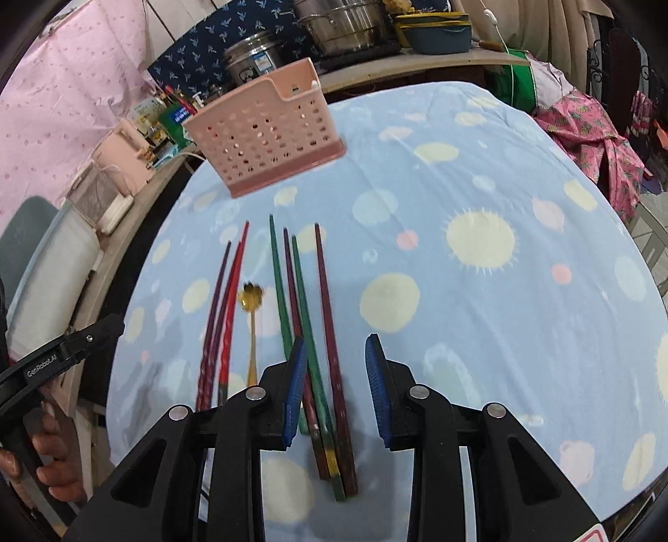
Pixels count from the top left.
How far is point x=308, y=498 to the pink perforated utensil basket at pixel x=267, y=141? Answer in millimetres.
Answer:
373
